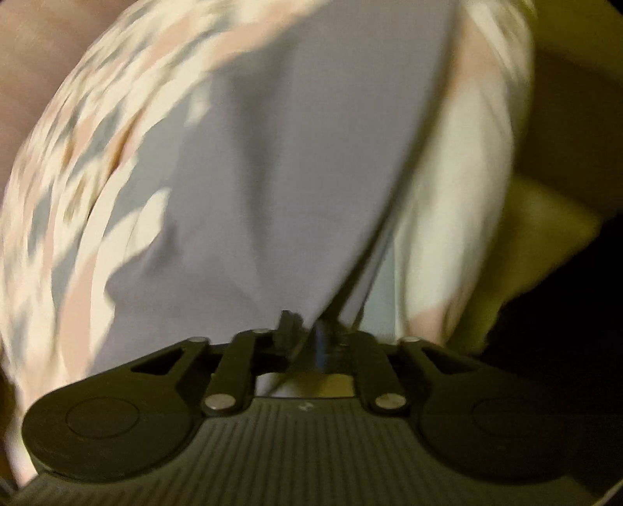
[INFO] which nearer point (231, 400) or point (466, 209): point (231, 400)
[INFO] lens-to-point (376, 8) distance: 19.1 cm
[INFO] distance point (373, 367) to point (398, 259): 8.6 cm
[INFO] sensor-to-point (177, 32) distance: 41.3 cm
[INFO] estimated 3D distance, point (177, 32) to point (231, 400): 62.9 cm
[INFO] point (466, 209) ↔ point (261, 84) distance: 17.5 cm
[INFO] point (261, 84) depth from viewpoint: 20.1 cm
